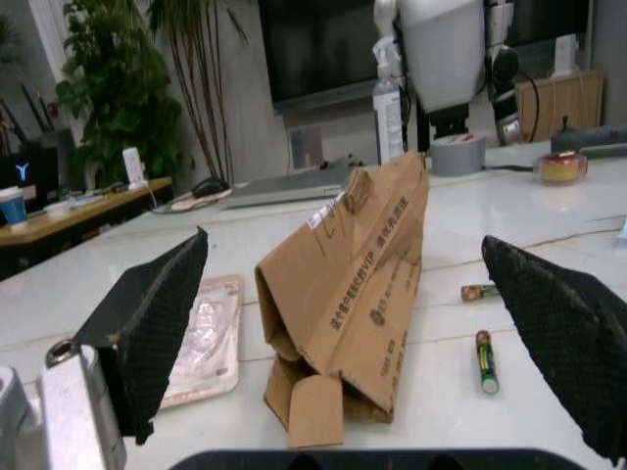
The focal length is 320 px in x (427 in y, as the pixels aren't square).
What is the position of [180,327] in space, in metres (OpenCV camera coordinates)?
(-0.039, 0.021, 0.097)

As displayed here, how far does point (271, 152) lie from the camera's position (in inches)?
105.14

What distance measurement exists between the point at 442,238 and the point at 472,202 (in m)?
0.122

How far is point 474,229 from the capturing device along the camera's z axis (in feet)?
1.317

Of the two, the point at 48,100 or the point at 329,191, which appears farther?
the point at 48,100

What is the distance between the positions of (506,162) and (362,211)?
46.7cm

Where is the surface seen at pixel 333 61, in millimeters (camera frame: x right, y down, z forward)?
(168, -926, 2216)

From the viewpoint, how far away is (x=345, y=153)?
2.470 m

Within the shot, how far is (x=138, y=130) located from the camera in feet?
8.048

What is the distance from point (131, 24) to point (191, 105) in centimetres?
53.0

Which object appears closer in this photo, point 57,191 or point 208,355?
point 208,355

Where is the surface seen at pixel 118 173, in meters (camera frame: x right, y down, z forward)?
(-1.492, -0.376, 2.468)

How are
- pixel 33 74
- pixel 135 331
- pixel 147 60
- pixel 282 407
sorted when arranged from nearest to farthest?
pixel 135 331
pixel 282 407
pixel 147 60
pixel 33 74

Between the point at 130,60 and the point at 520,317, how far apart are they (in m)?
2.950

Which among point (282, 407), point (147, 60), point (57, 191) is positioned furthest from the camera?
point (147, 60)

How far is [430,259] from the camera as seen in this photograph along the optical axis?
0.360m

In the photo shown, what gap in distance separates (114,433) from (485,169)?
2.219 ft

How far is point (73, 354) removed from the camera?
0.222ft

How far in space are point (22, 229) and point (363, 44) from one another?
6.501 feet

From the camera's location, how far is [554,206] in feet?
1.354

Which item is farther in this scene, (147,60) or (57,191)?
(147,60)

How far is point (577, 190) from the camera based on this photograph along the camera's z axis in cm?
43.8

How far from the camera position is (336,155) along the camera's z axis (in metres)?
2.492
